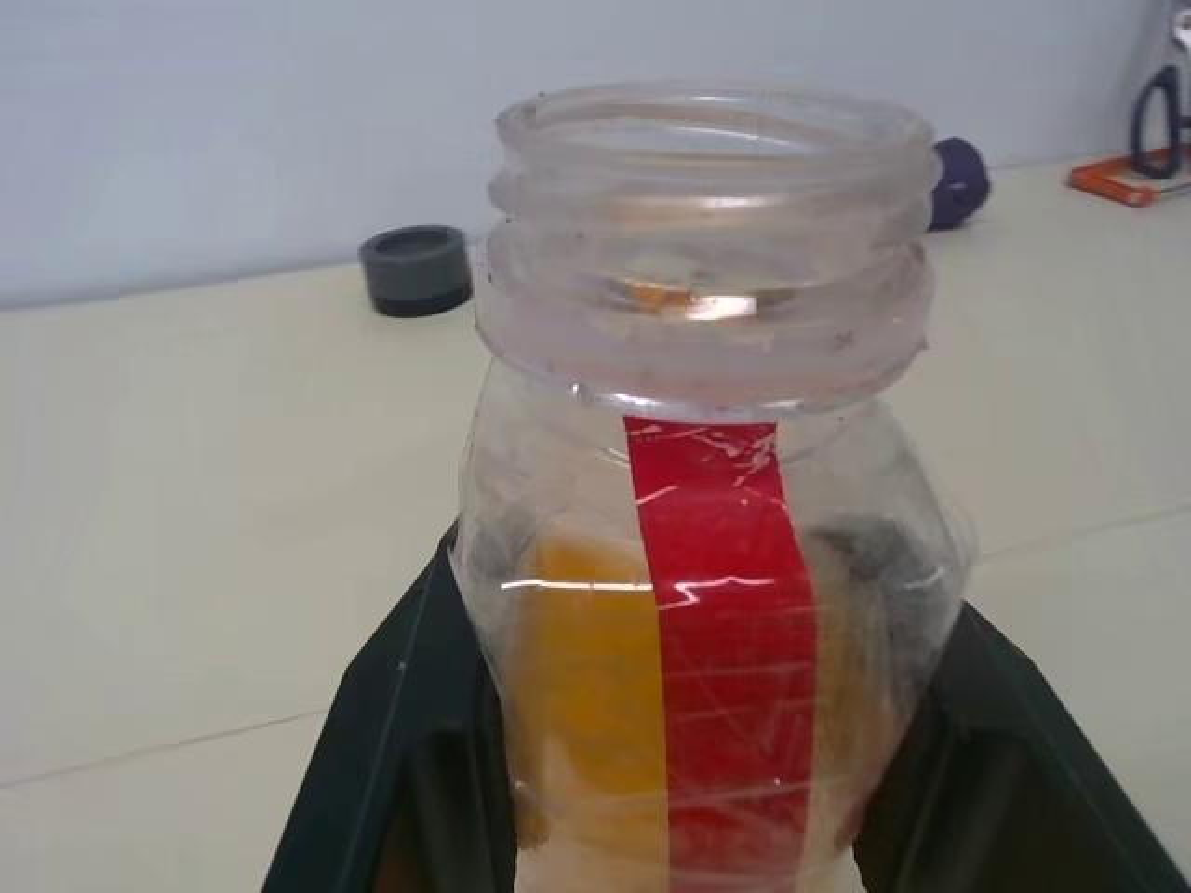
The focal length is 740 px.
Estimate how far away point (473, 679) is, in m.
0.064
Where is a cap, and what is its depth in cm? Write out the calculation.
Location: (415, 265)
Edges: (365, 280), (468, 262)
Apparent size = √((468 − 365)² + (280 − 262)²) = 105 px
True size ≈ 6.2 cm
Distance from the camera = focal length × true size / apparent size = 740 × 6.2 / 105 = 43.7 cm
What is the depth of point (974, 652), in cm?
7.0
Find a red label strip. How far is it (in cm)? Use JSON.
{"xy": [734, 594], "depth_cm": 5.9}
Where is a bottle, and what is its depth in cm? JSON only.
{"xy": [713, 559], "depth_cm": 6.1}
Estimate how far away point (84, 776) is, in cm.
20.1
